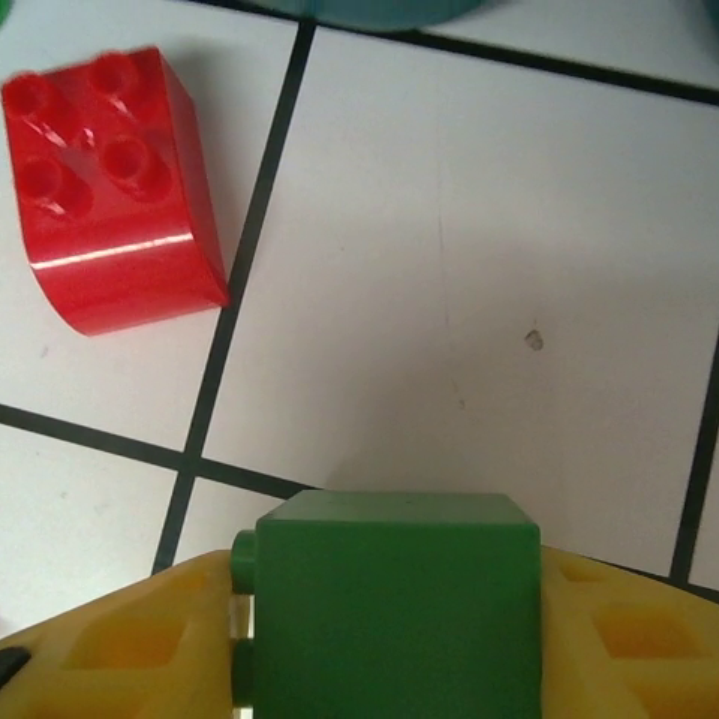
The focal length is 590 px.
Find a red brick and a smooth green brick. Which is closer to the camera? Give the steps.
Red brick: pixel (108, 193), depth ≈ 10.8 cm
Smooth green brick: pixel (394, 598), depth ≈ 8.0 cm
Depths: 8.0 < 10.8
Closer to the camera: smooth green brick
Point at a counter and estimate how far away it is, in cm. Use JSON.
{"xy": [489, 225], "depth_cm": 12.2}
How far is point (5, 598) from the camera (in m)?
0.121
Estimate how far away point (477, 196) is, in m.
0.123
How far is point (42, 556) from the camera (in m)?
0.121
